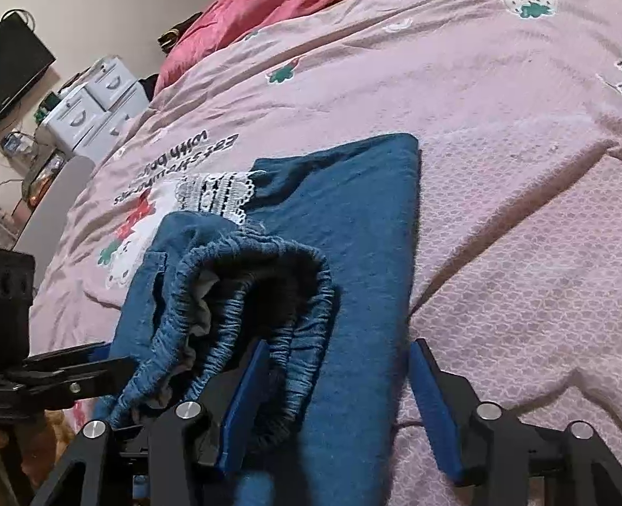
farther object (the spot at 492,40 | the spot at 303,484)	spot at 492,40
closer one (the spot at 436,426, the spot at 193,357)	spot at 436,426
distance camera to the spot at 423,446 (metres)	0.09
estimated depth of the spot at 587,342 (metres)	0.08
distance the spot at 193,357 to the spot at 312,504 (metres)	0.08
